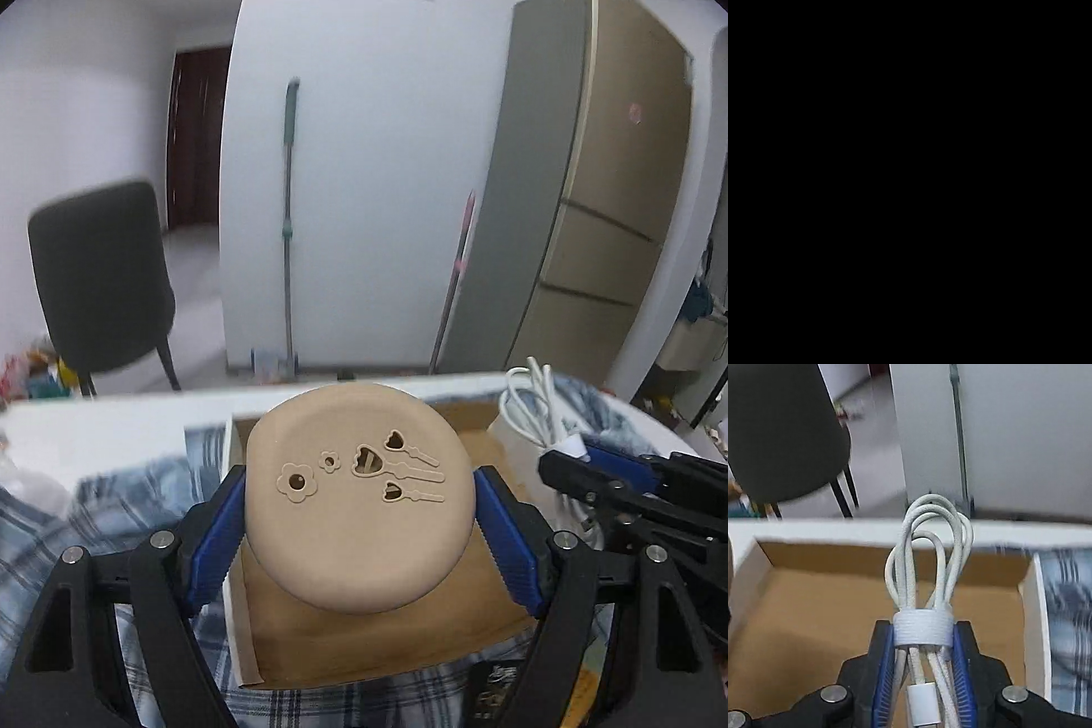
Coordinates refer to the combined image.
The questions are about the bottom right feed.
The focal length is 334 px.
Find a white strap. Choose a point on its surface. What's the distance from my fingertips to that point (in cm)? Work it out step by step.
Where the fingertips would meet: pixel (920, 636), depth ≈ 12.9 cm
White strap: pixel (924, 616), depth ≈ 11.4 cm
Forward = object depth − fingertip depth = 11.4 − 12.9 = -1.5 cm
Right of the fingertips ≈ 0.1 cm
Down from the fingertips ≈ -1.2 cm
Distance = √(forward² + right² + down²) = √((-1.5)² + 0.1² + (-1.2)²) = 1.9 cm
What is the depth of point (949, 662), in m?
0.112
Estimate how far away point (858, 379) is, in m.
3.529
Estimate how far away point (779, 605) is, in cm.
27.0
